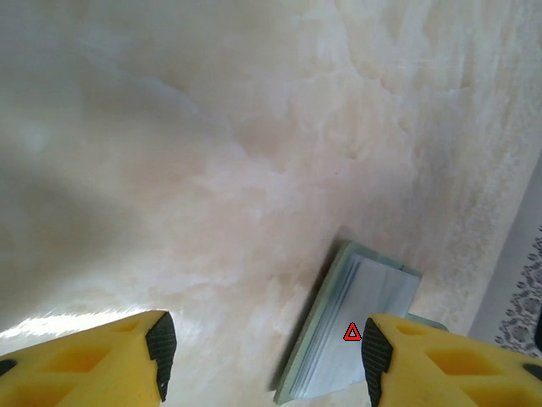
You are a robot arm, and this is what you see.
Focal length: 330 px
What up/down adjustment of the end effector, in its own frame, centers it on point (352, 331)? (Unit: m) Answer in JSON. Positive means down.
{"down_m": 0.098}

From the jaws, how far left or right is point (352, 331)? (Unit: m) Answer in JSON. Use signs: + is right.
{"right_m": 0.056}

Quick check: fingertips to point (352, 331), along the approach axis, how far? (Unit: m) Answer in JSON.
{"answer_m": 0.092}

